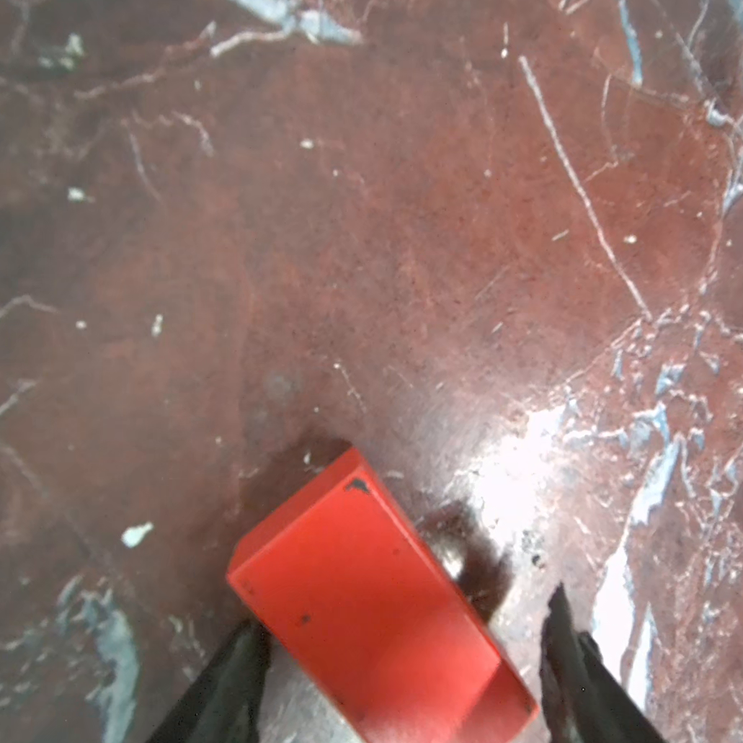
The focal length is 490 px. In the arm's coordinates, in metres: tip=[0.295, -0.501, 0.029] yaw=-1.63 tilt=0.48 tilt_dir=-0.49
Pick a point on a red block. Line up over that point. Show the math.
Red block: pixel (369, 606)
Going straight down, the gripper lands at: (402, 636)
Gap right in the picture ≈ -0.008 m
Gap up in the picture ≈ 0.010 m
Picture right, in the arm's axes = (cos(yaw), sin(yaw)) = (cos(-1.63), sin(-1.63)) = (-0.059, -0.998)
Picture up, in the arm's axes = (-sin(yaw), cos(yaw)) = (0.998, -0.059)
Move = gap right * picture right + gap up * picture up = -0.008 * (-0.059, -0.998) + 0.010 * (0.998, -0.059) = (0.010, 0.007) m
Target = tip + move = (0.295, -0.501) + (0.010, 0.007) = (0.305, -0.494) m
Length of the move = sqrt(0.010^2 + 0.007^2) = 0.012 m
Already lined up (within 0.02 m)? 0.012 < 0.02, so yes
